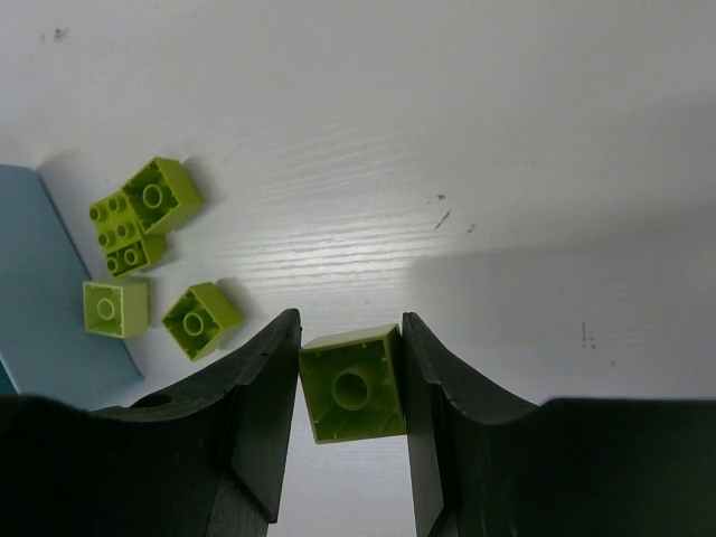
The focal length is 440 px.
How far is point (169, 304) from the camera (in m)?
0.276
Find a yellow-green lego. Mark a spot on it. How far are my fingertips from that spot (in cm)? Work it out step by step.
Where the fingertips would meet: at (350, 321), depth ~ 14.9 cm
Yellow-green lego: at (203, 318), depth ~ 24.4 cm
Ahead = object depth - fingertip depth = 24.4 - 14.9 = 9.5 cm
Right of the fingertips ~ -8.6 cm
Down from the fingertips ~ 1.0 cm
Straight-line distance = sqrt(ahead**2 + right**2 + down**2) = sqrt(9.5**2 + (-8.6)**2 + 1.0**2) = 12.9 cm
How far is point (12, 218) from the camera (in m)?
0.265
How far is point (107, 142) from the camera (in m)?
0.277
